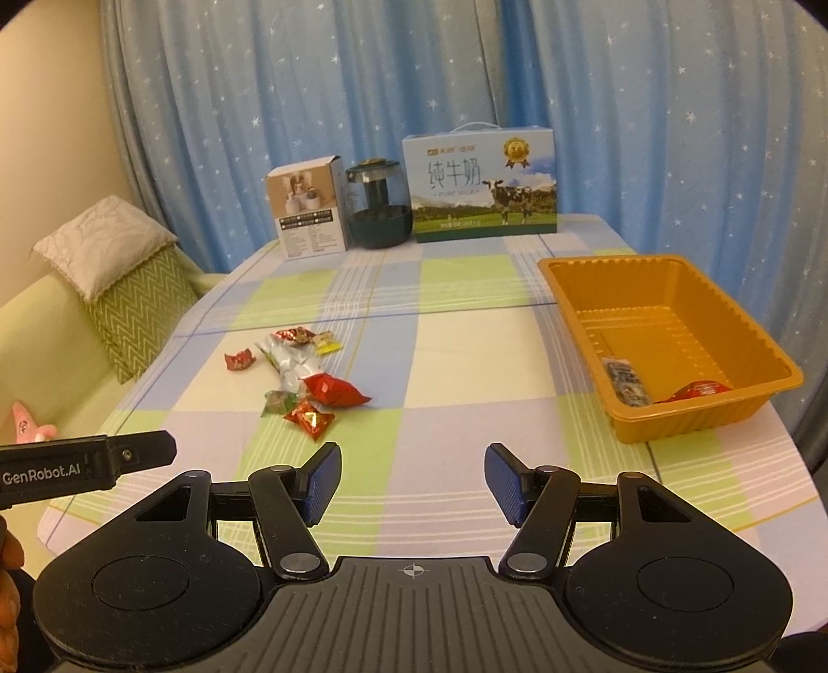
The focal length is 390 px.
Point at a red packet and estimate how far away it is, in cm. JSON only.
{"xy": [331, 391], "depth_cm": 35.8}
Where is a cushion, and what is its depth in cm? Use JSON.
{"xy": [139, 311], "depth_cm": 104.8}
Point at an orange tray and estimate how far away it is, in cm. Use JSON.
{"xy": [651, 311], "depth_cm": 42.9}
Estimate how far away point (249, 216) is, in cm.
122.9
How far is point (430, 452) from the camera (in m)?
0.318
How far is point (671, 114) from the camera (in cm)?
57.3
